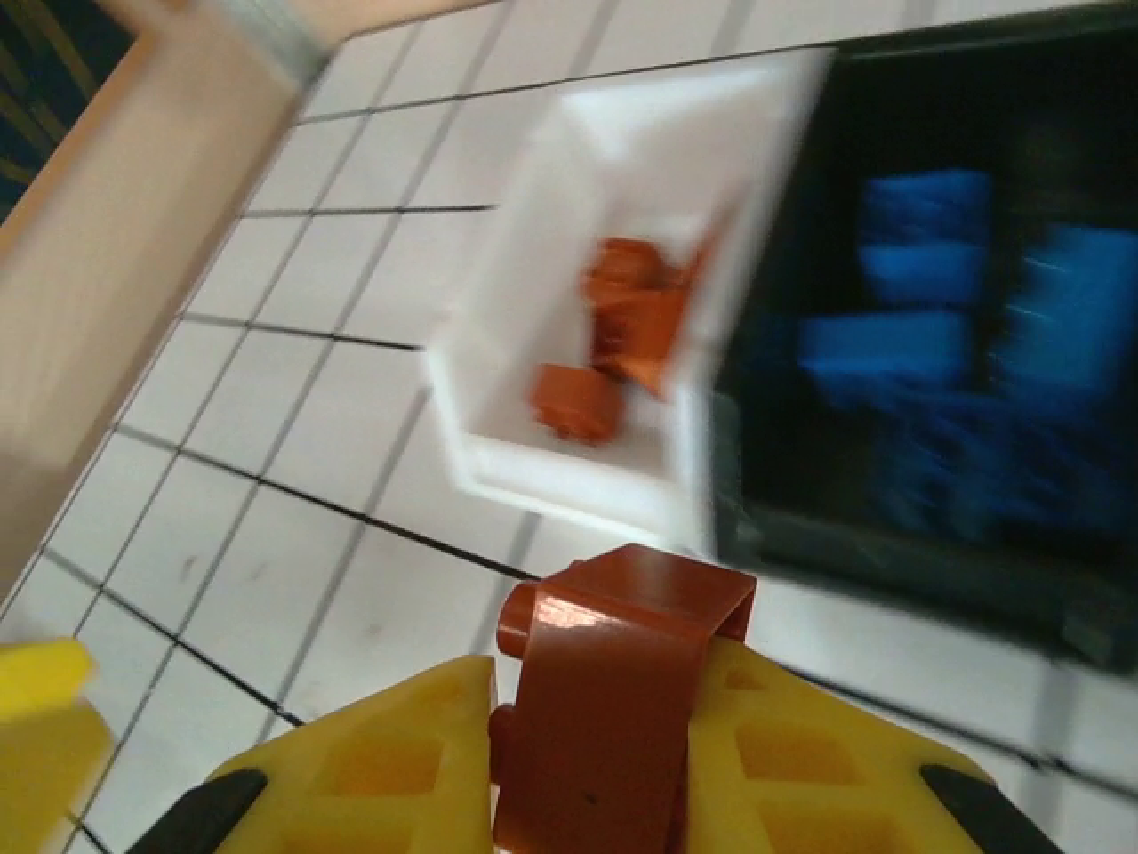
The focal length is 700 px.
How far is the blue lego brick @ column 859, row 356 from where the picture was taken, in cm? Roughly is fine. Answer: Roughly 24 cm.
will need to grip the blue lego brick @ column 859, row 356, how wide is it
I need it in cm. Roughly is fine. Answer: Somewhere near 3 cm.
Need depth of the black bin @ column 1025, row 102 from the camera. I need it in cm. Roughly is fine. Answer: Around 22 cm.
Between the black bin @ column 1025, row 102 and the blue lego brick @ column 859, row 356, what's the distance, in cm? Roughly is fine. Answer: Looks like 10 cm.
